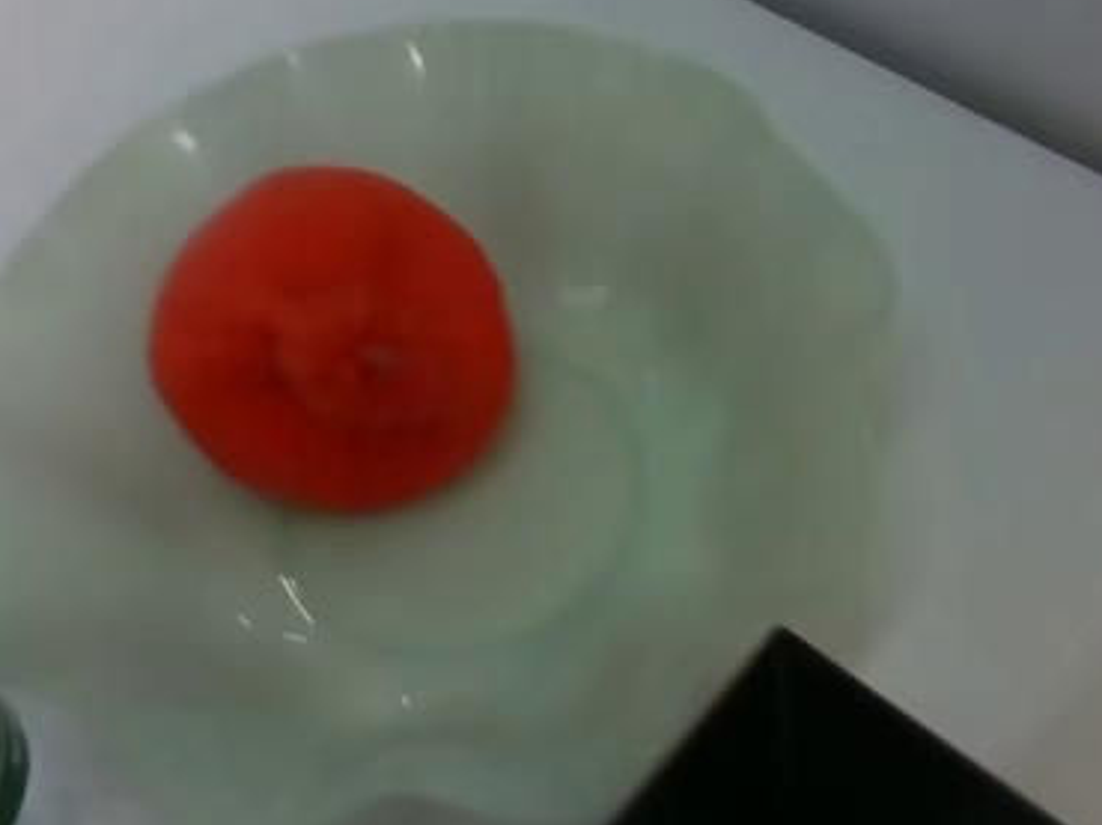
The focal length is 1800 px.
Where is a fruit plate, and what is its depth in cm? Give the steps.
Position in the image: (495, 650)
Edge pixels: (419, 25), (419, 793)
Span in pixels = 793 - 25 = 768 px
Real span ≈ 19.4 cm
Depth = focal length × real span / span in pixels = 1800 × 19.4 / 768 = 45.5 cm
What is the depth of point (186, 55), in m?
0.541
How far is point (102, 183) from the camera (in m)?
0.441
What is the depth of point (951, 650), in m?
0.417
